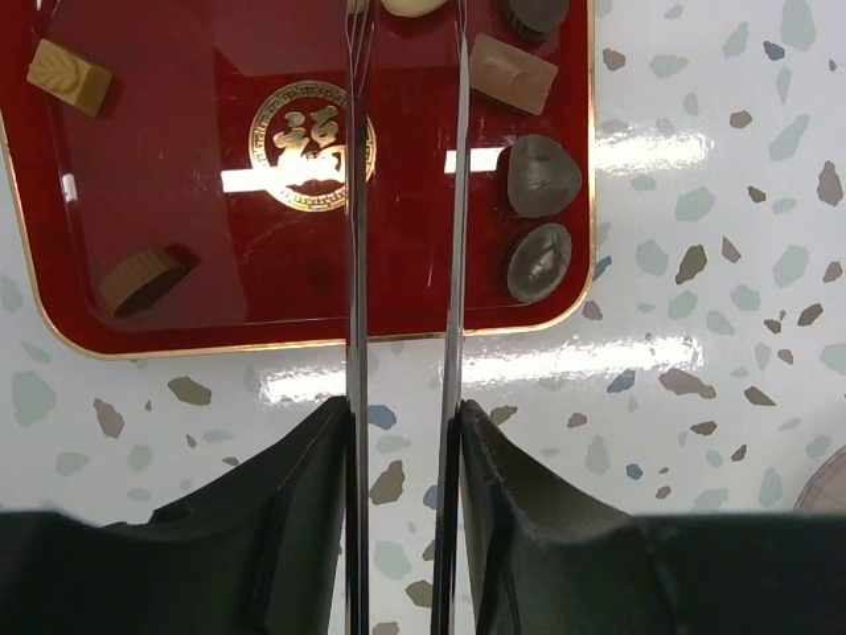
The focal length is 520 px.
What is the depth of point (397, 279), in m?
0.239
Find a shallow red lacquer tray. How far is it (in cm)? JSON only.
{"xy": [218, 78], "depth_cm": 22.0}
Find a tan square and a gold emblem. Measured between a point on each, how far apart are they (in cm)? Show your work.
Tan square: pixel (60, 73), depth ≈ 20.3 cm
Gold emblem: pixel (295, 146), depth ≈ 22.6 cm
Difference in the image plane ≈ 9.1 cm
Depth difference = 22.6 − 20.3 = 2.3 cm
Distance = √(difference in the image plane² + depth difference²) = √(9.1² + 2.3²) = 9.4 cm
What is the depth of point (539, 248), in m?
0.220
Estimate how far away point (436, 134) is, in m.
0.227
